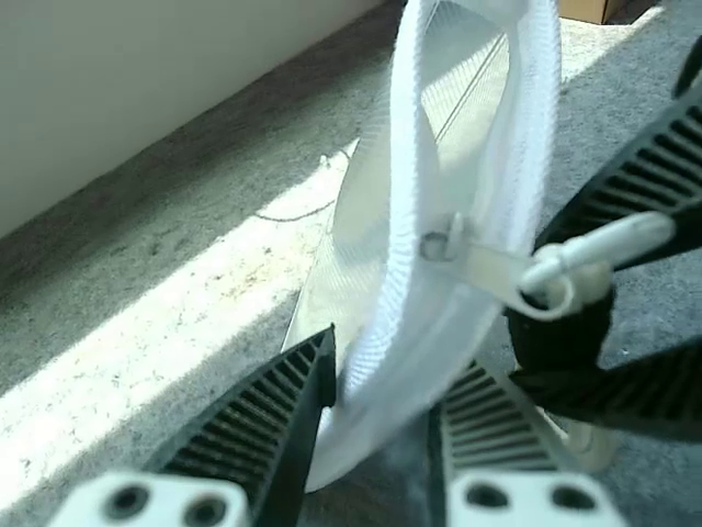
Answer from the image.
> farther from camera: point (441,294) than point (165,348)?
no
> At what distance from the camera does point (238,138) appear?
18 inches
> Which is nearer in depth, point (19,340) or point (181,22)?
point (19,340)
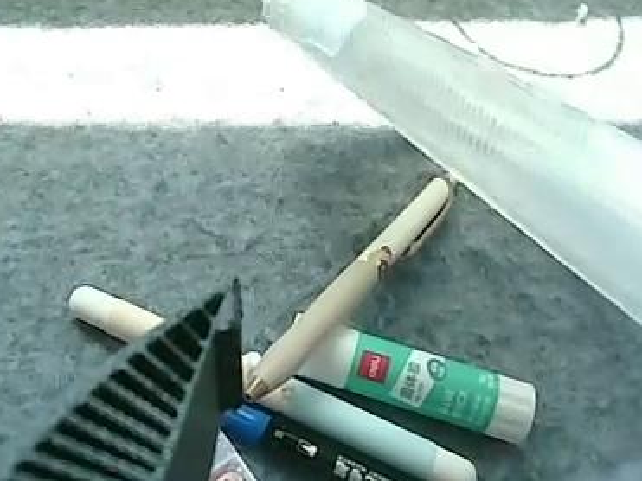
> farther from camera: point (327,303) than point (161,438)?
yes
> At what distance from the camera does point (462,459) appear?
10 inches
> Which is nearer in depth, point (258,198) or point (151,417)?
point (151,417)
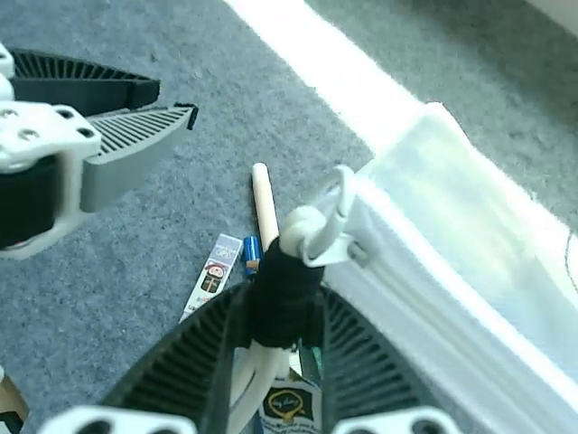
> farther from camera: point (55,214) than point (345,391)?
yes
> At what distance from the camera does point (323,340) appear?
4 inches
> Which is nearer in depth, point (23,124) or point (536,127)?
point (23,124)
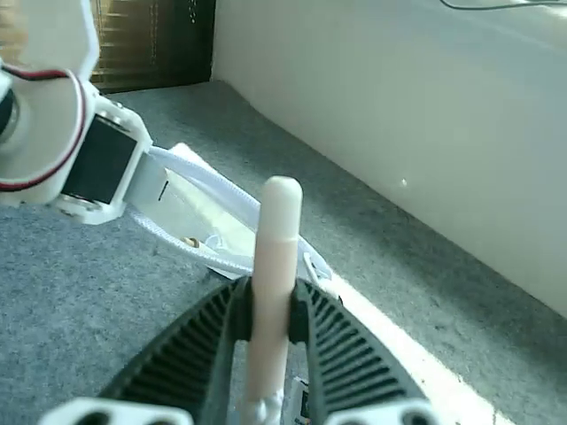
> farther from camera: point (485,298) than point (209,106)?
no
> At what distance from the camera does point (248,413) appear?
5 inches
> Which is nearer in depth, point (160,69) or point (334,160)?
point (334,160)
